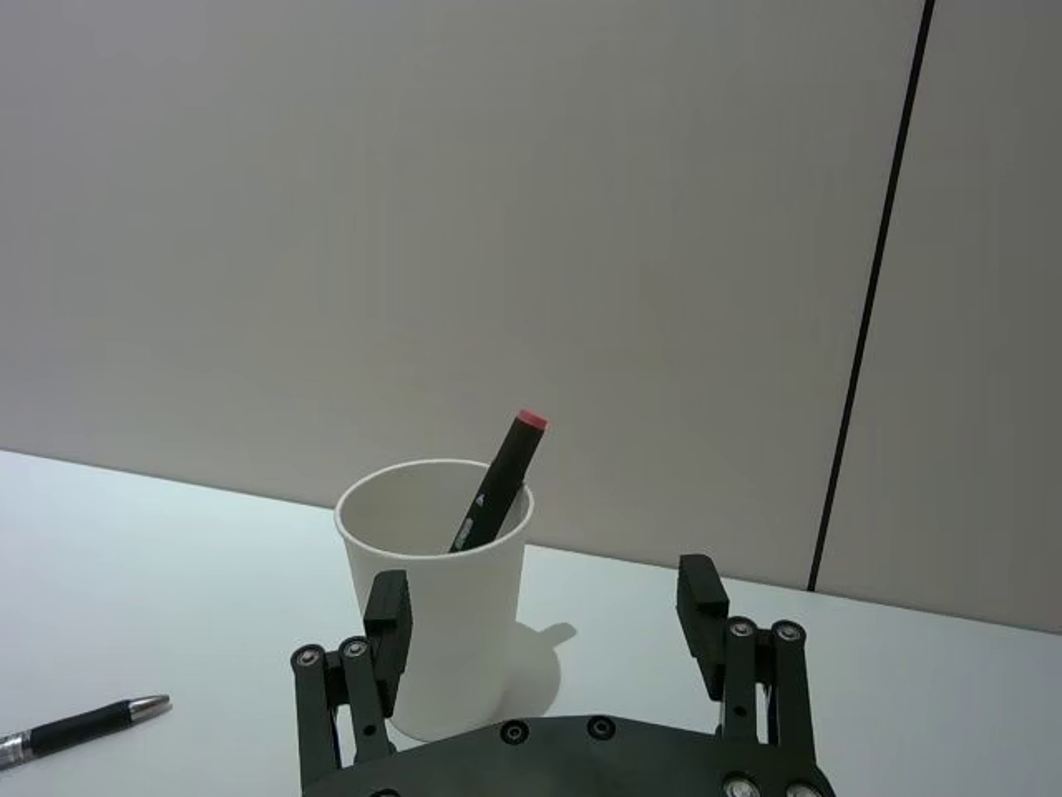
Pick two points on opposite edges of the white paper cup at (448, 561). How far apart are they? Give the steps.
Real size ≈ 12.6 cm
Edge pixels: (420, 460), (491, 714)
Size in pixels = √((491 − 420)² + (714 − 460)²) = 264 px
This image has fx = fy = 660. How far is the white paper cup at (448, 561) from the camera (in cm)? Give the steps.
Distance from the camera = focal length × real size / size in pixels = 660 × 12.6 / 264 = 31.5 cm
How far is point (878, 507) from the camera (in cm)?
38.3
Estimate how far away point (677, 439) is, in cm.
40.4
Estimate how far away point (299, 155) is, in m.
0.406
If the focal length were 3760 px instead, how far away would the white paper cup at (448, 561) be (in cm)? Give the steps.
Distance from the camera = focal length × real size / size in pixels = 3760 × 12.6 / 264 = 179.5 cm
